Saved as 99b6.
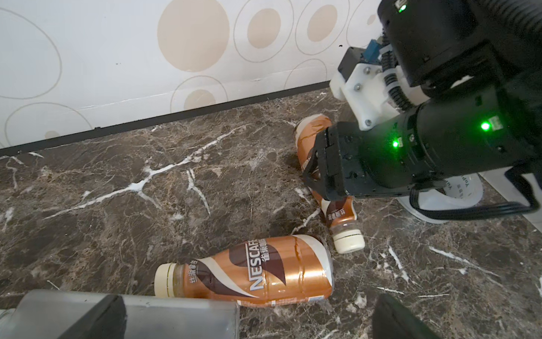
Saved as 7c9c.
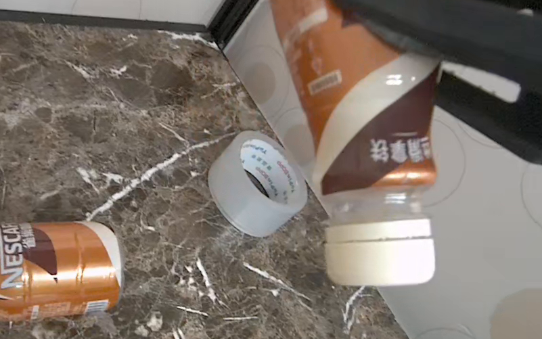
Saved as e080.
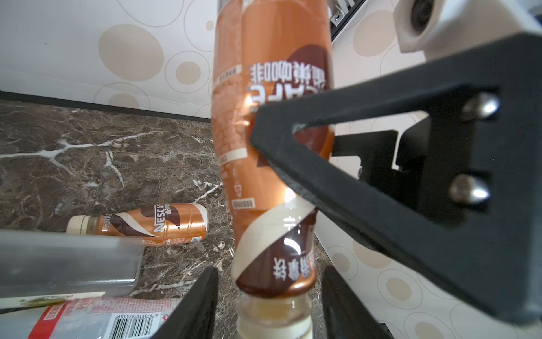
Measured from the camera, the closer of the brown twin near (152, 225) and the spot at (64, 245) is the spot at (64, 245).
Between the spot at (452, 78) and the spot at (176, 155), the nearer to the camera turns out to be the spot at (452, 78).
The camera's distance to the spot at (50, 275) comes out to 0.180 m.
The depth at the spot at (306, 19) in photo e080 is 0.084 m.
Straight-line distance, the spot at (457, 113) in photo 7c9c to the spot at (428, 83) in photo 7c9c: 0.039 m.
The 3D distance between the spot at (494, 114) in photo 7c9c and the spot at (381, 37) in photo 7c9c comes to 0.060 m.
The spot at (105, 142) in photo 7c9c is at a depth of 0.414 m.
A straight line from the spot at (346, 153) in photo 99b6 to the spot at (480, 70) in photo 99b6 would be 0.101 m long.
